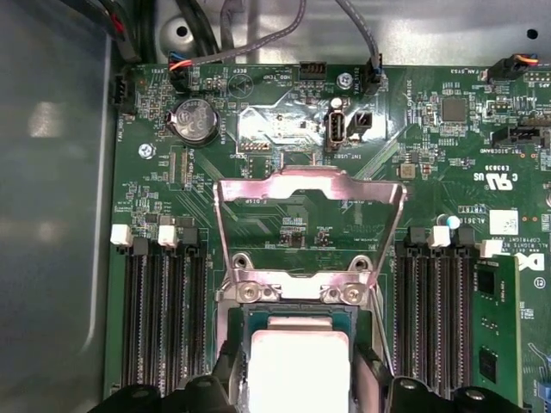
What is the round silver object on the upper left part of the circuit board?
A coin cell battery
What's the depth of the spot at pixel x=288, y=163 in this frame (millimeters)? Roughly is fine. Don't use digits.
One hundred sixty-one millimetres.
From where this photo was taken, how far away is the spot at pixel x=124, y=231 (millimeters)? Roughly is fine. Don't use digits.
One hundred forty-three millimetres.
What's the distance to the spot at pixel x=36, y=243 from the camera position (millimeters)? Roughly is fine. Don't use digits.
One hundred eighteen millimetres.
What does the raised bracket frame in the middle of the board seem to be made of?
Metal
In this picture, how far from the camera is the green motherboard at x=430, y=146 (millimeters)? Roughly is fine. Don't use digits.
One hundred sixty millimetres.
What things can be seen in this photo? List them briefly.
Circuit board, coin battery, memory slots, memory module, CPU socket bracket, processor, cables, metal case
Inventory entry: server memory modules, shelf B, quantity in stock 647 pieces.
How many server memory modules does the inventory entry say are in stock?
The entry says 647 pieces are in stock.
